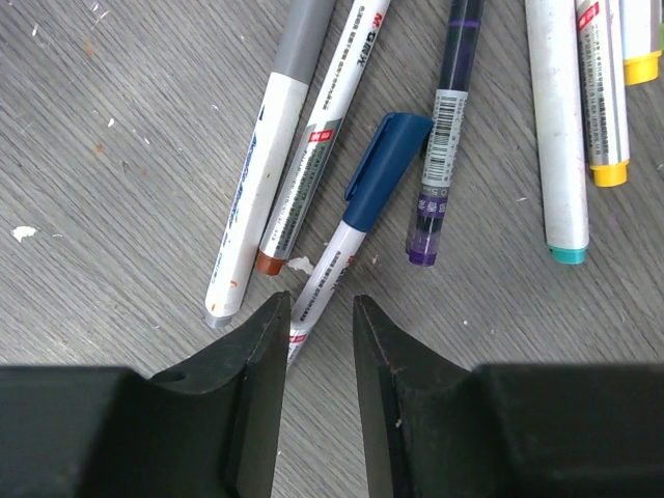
The side of the gripper that the yellow cap located at (609,175) is on is the right.
The off-center distance of the teal cap located at (568,256) from the gripper centerline is 8.5 centimetres right.
Only counting the approach direction, the blue cap located at (402,132) is forward of the fingertip plane by 2.9 centimetres.
To bring the tool in line with the blue cap located at (402,132), nudge it right.
The lateral move that lines the hand up with the white pen located at (305,30) is 0.4 centimetres left.
